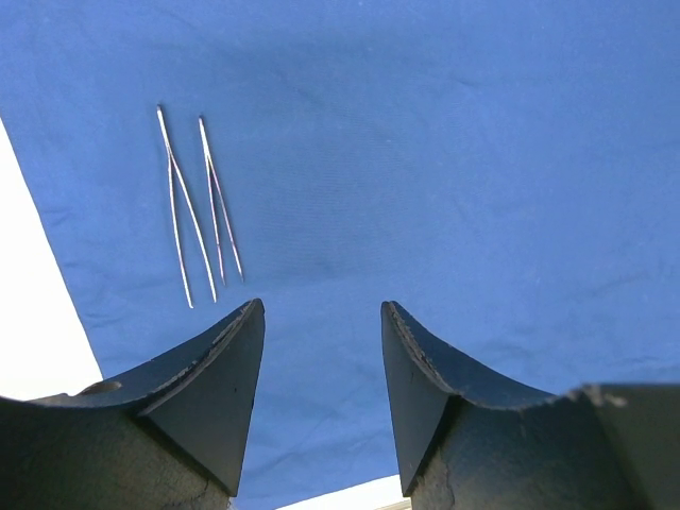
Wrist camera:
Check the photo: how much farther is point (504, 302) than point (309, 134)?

92 millimeters

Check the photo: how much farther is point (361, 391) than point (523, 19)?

86 millimeters

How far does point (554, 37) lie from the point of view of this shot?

294 millimeters

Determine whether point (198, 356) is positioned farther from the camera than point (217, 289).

no

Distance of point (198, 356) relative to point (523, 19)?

311 millimeters

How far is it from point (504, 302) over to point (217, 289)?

246 millimeters

